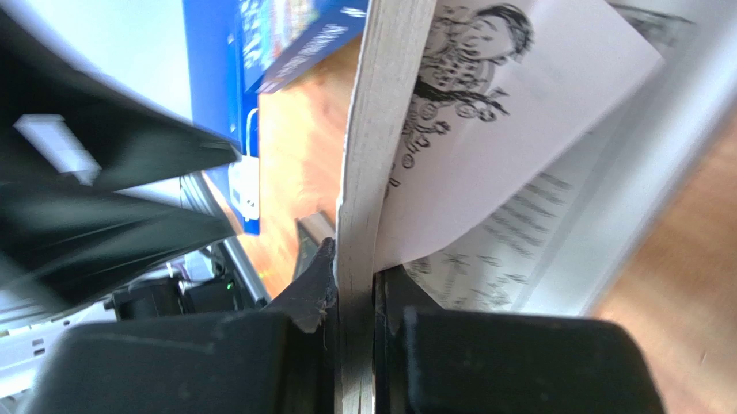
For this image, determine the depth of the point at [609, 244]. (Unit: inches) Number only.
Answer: 5.3
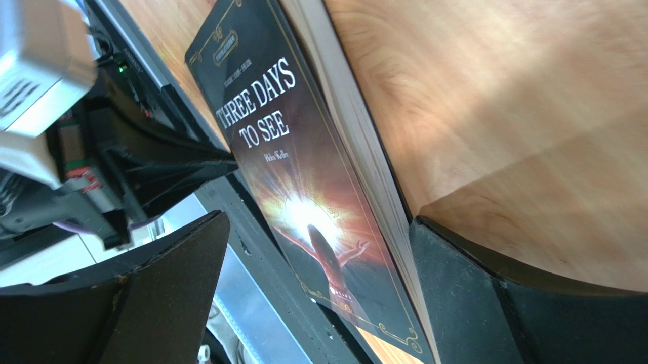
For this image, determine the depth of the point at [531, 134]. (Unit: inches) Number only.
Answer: 3.9
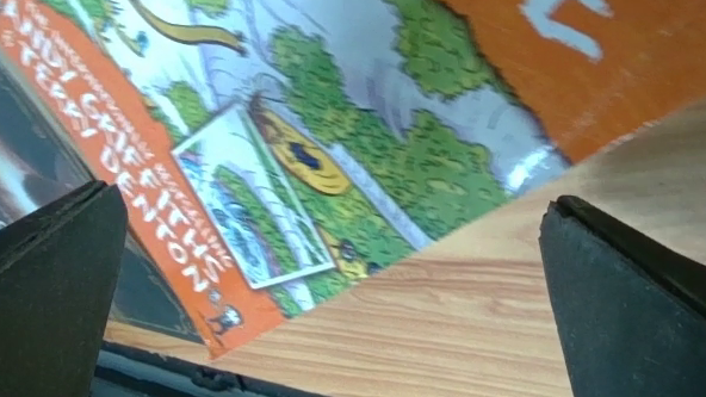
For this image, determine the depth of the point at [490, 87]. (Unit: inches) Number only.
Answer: 4.2
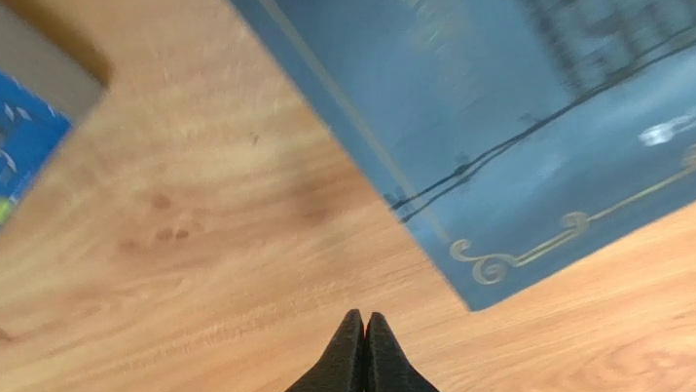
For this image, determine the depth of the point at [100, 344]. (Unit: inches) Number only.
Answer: 8.1
